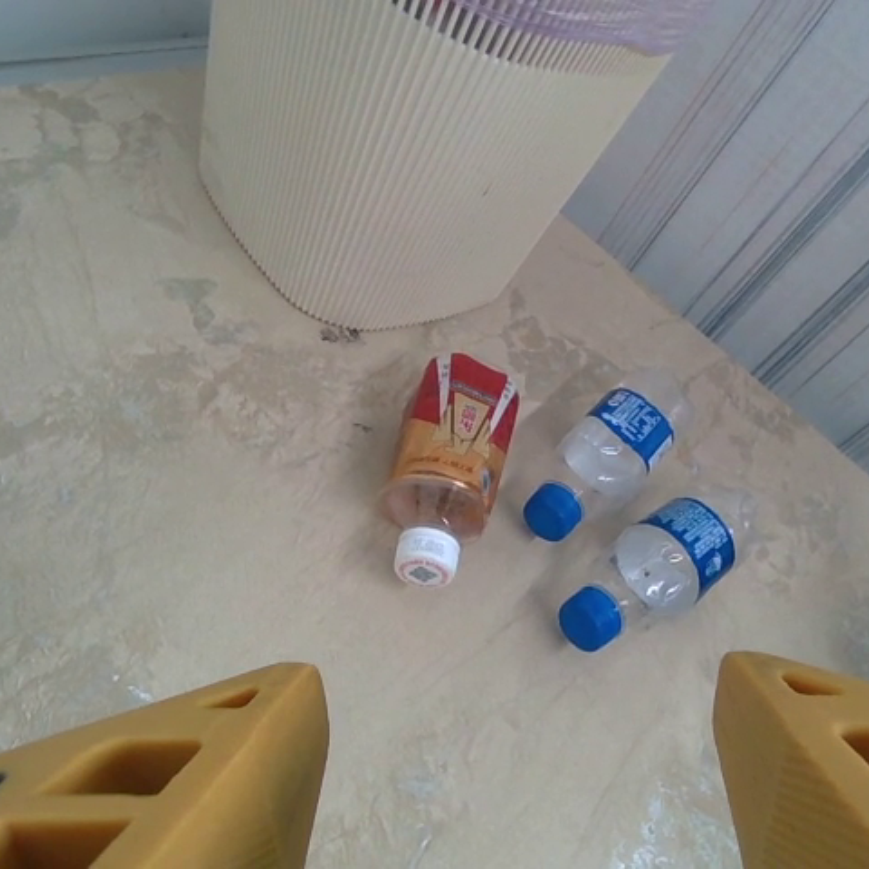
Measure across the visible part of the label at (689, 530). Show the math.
True span ≈ 5.2 cm
Edge pixels: (668, 503), (723, 575)
Apparent span = √((723 - 668)² + (575 - 503)²) = 91 px
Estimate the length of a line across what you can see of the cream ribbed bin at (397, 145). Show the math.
True span ≈ 24.6 cm
Edge pixels: (201, 164), (591, 164)
Apparent span = 591 - 201 = 390 px
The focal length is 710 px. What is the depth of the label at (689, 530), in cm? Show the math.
Depth = focal length × true span / apparent span = 710 × 5.2 / 91 = 40.6 cm
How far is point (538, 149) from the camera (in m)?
0.385
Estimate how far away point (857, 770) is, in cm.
6.2
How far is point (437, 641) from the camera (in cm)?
35.4
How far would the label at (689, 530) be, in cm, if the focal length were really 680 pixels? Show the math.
Depth = focal length × true span / apparent span = 680 × 5.2 / 91 = 38.9 cm
